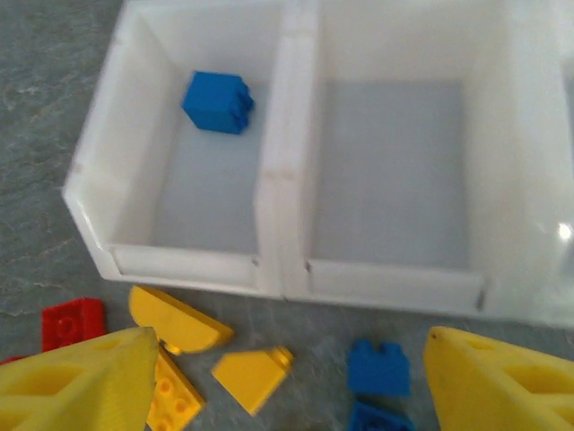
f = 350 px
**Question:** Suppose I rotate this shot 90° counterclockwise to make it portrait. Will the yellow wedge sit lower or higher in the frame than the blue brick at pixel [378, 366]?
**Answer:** lower

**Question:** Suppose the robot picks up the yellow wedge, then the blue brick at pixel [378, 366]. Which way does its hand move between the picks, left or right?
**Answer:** right

